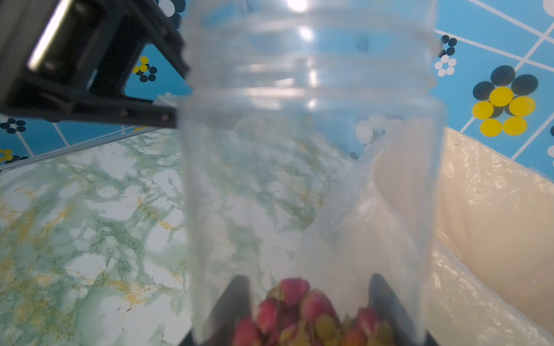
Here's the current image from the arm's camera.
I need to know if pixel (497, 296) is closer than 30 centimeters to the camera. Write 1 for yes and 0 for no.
1
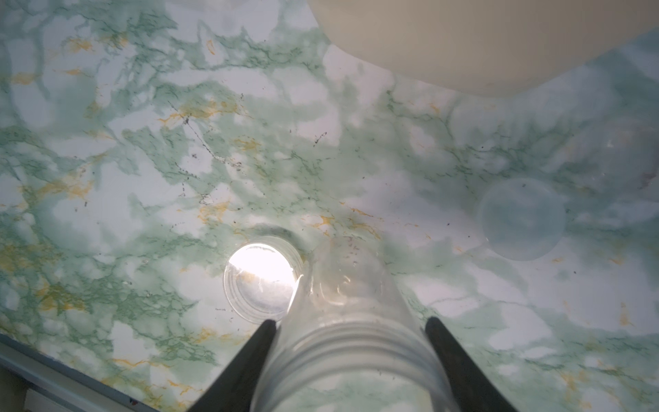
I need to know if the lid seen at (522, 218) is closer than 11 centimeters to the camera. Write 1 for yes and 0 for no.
0
